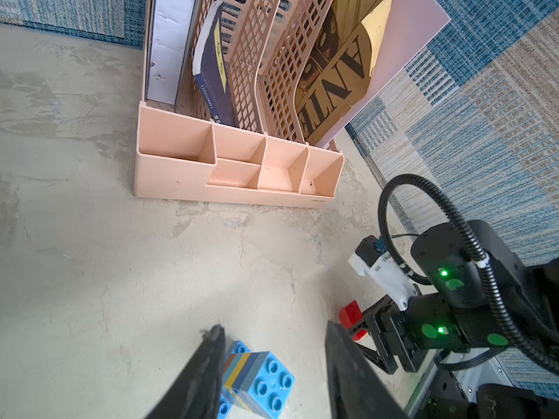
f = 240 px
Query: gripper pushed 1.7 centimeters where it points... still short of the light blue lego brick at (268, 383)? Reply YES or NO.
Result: YES
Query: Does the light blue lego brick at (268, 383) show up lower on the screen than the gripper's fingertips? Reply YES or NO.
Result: YES
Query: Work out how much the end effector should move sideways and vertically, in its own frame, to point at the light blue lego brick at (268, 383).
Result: 0.9 centimeters to the left, then 11.1 centimeters down
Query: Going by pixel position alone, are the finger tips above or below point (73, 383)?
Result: above
